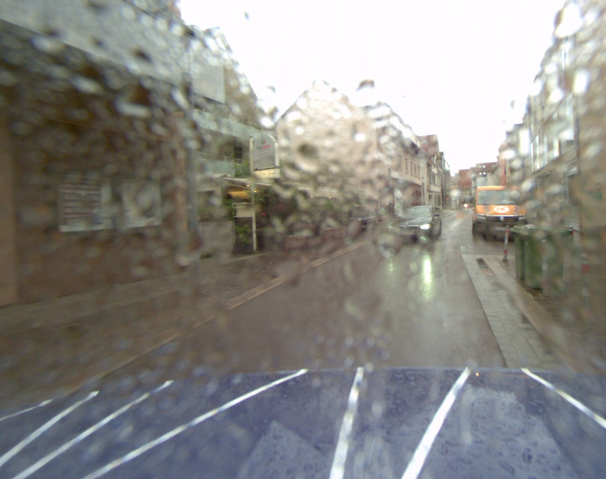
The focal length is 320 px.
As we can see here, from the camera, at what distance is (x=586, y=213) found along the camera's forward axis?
10818 mm

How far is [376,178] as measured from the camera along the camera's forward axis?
70.8ft

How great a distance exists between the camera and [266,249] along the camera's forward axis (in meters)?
13.3

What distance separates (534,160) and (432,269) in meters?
22.2

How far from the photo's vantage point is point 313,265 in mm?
9096

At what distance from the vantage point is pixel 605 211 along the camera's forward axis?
10.5 m

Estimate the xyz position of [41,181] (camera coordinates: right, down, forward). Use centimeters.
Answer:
(-398, -96, 581)

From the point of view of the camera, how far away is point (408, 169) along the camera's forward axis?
28.6 meters

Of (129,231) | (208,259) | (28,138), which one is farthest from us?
(208,259)

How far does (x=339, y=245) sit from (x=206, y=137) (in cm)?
1379

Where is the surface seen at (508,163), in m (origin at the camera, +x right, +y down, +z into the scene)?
(29.88, -10.80, 40.78)

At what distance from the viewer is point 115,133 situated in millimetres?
6810

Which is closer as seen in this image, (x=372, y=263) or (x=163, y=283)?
(x=163, y=283)

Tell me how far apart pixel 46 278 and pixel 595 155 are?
16.5 m

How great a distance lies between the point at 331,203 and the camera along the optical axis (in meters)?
14.4

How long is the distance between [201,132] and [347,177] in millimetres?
9756

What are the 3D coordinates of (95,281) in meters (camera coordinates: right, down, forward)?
(-3.63, 0.70, 6.73)

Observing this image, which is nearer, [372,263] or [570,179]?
[372,263]

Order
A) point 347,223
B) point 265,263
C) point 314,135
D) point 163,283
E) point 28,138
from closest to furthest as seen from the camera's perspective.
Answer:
point 28,138 < point 163,283 < point 265,263 < point 347,223 < point 314,135

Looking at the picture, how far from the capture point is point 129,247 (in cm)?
719

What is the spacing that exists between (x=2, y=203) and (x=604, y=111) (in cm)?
1713

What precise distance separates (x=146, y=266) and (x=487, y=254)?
29.6ft

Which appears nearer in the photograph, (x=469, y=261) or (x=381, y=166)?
(x=469, y=261)
